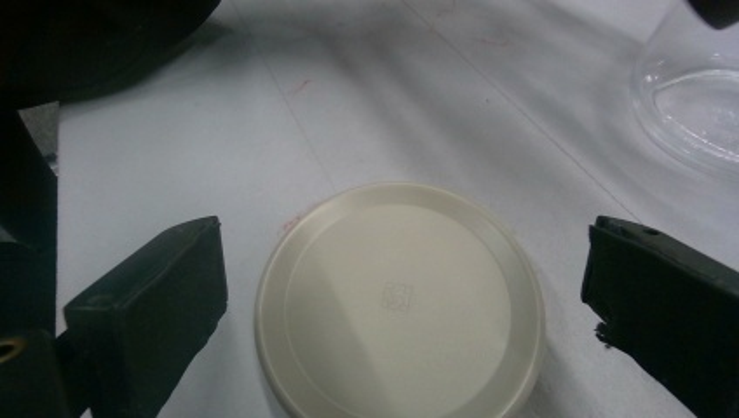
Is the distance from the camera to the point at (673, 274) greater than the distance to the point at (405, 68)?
Nope

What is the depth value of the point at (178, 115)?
7.3 inches

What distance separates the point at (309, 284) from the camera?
4.4 inches

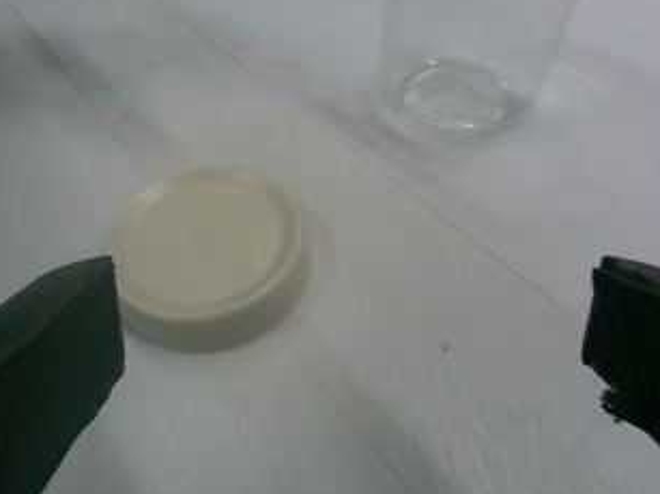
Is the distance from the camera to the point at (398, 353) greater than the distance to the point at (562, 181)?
Nope

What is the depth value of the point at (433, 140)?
9.8 inches

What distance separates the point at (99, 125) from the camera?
10.2 inches

